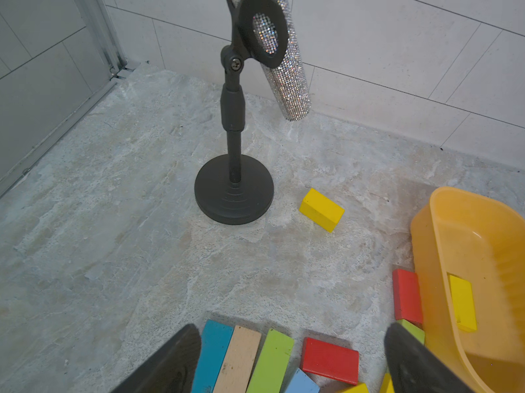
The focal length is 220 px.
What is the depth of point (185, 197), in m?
0.300
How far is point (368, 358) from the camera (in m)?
0.245
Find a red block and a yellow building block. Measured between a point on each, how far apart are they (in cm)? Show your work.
Red block: pixel (329, 361), depth ≈ 22.5 cm
Yellow building block: pixel (318, 208), depth ≈ 30.0 cm
Offset across the image ≈ 14.5 cm
Depth offset = 30.0 - 22.5 = 7.5 cm
Straight-line distance = √(offset across the image² + depth offset²) = √(14.5² + 7.5²) = 16.3 cm
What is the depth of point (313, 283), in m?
0.274
